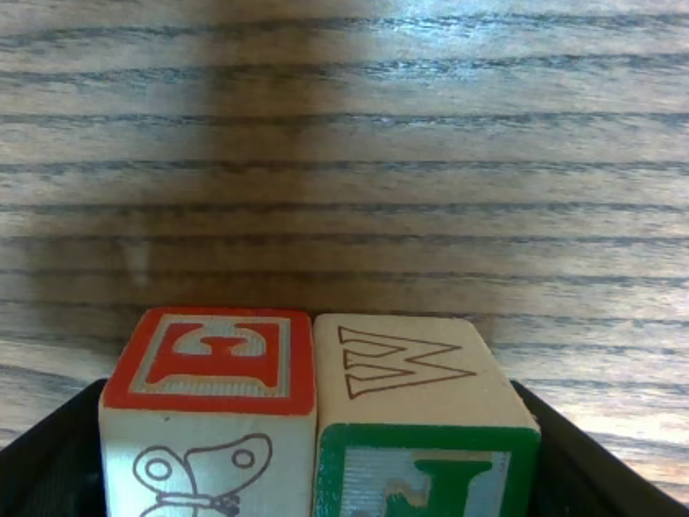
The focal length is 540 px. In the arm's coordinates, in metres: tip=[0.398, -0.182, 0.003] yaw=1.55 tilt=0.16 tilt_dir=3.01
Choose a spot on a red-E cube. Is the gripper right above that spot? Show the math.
Red-E cube: at (210, 402)
Where the gripper would land: (288, 411)
Gap right in the picture: about -0.011 m
Gap up in the picture: about 0.015 m
Picture right, in the arm's axes = (cos(yaw), sin(yaw)) = (cos(1.55), sin(1.55)) = (0.021, 1.000)
Picture up, in the arm's axes = (-sin(yaw), cos(yaw)) = (-1.000, 0.021)
Move = gap right * picture right + gap up * picture up = -0.011 * (0.021, 1.000) + 0.015 * (-1.000, 0.021) = (-0.015, -0.011) m
New position = tip + move = (0.398, -0.182) + (-0.015, -0.011) = (0.383, -0.193) m
Length of the move = sqrt((-0.015)^2 + (-0.011)^2) = 0.019 m
Lined up (within 0.02 m)? 0.019 < 0.02, so yes
